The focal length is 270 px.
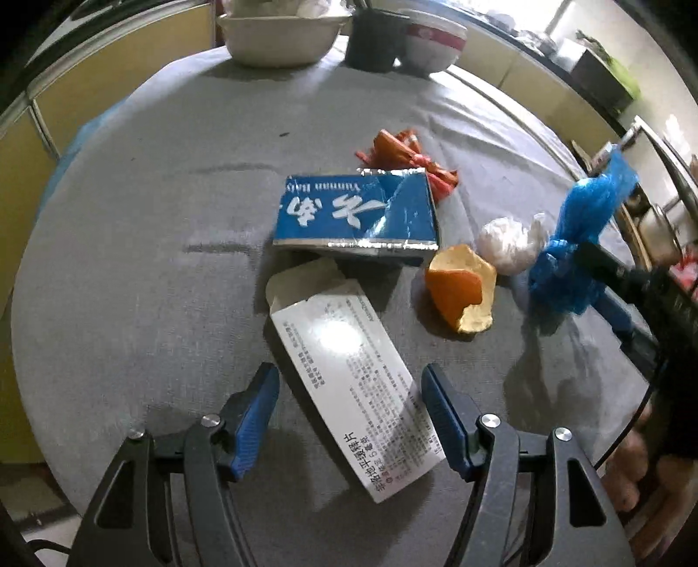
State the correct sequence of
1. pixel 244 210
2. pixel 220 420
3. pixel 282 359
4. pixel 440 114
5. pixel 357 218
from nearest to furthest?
1. pixel 220 420
2. pixel 357 218
3. pixel 282 359
4. pixel 244 210
5. pixel 440 114

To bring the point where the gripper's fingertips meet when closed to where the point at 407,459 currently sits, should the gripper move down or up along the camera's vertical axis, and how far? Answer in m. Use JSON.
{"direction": "down", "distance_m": 0.039}

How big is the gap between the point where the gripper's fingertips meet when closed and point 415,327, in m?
0.04

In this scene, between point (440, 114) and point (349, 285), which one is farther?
point (440, 114)

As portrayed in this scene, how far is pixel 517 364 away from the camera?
0.496 feet

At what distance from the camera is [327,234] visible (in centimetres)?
10.1

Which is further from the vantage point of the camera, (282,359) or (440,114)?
(440,114)

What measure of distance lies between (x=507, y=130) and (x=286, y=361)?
1.390ft

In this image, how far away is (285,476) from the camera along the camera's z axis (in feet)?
0.35

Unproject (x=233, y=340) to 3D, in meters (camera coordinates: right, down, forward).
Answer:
(-0.058, 0.021, 0.125)

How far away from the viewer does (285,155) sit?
177 mm

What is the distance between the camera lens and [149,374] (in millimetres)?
108

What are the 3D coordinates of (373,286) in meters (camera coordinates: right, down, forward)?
(0.014, -0.007, 0.150)

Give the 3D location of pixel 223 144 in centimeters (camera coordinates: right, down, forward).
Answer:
(-10.0, -12.4, 17.2)

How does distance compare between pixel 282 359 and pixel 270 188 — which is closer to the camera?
pixel 282 359

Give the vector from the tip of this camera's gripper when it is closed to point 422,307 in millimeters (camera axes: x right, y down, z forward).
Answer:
(43, -30, 21)

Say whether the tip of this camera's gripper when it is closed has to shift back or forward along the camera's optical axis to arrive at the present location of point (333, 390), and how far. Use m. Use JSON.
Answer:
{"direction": "back", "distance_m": 0.020}

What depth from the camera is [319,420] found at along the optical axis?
0.12m

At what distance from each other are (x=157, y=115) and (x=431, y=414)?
345 millimetres

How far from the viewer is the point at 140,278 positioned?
12.4cm

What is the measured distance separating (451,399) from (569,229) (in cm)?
15.4

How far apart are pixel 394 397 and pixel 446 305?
5.6 cm

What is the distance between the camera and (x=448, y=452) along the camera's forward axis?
7.6 centimetres

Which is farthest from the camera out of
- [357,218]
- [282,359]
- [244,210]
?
[244,210]

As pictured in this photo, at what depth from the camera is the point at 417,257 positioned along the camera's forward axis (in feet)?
0.36

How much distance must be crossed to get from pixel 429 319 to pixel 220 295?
0.12 m

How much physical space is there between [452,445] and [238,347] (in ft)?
0.34
